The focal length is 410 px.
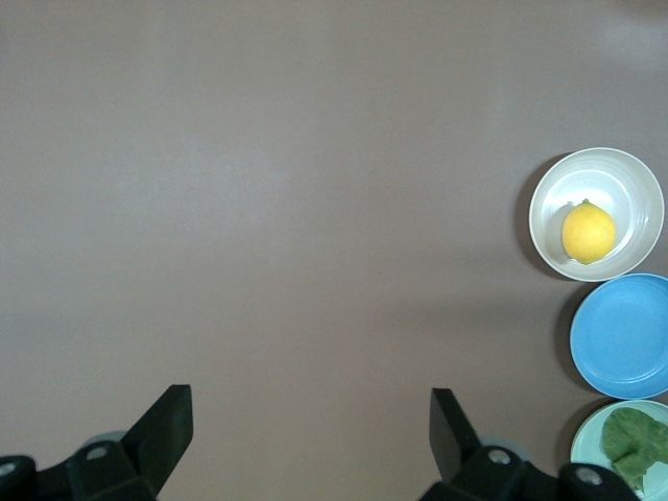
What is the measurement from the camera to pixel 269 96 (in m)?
0.607

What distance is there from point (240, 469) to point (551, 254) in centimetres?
60.3

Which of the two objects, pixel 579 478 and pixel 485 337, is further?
pixel 485 337

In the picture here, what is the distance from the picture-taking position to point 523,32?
0.593 m

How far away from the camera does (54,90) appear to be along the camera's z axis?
2.003 ft

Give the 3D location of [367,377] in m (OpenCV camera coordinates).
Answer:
(0.049, 0.195, 0.645)

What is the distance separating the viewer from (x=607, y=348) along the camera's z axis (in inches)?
24.76

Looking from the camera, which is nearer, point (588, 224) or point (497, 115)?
point (588, 224)

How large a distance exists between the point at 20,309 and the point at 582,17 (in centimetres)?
97.5

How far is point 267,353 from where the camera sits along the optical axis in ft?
2.113

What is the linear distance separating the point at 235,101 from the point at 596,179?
0.556 metres

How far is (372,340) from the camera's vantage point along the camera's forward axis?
2.099 ft

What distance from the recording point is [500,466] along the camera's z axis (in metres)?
0.101

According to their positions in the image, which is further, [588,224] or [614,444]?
[614,444]

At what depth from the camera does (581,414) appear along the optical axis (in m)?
0.646

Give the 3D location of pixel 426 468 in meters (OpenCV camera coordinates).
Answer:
(0.146, 0.349, 0.657)

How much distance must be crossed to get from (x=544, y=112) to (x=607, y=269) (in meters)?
0.257

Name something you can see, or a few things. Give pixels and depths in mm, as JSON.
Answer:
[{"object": "lemon", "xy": [589, 233], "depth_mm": 559}]
